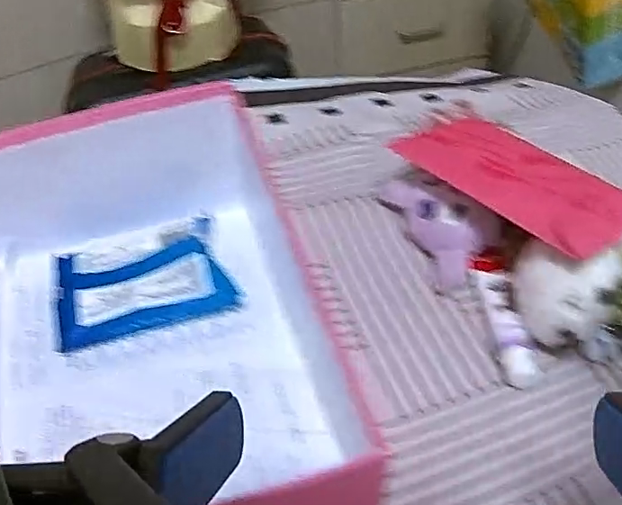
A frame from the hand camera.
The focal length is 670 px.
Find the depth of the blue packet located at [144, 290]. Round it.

Approximately 43 cm

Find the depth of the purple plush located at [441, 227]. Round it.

Approximately 45 cm

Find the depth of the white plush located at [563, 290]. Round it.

Approximately 37 cm

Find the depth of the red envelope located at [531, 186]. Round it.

Approximately 41 cm

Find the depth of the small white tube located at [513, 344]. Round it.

Approximately 40 cm

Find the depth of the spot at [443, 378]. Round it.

Approximately 40 cm

